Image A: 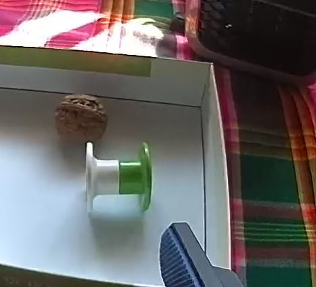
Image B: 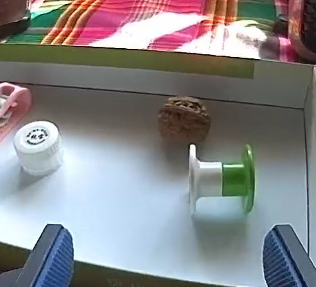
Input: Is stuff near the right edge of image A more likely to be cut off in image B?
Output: yes
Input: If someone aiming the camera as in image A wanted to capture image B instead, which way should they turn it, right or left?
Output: left
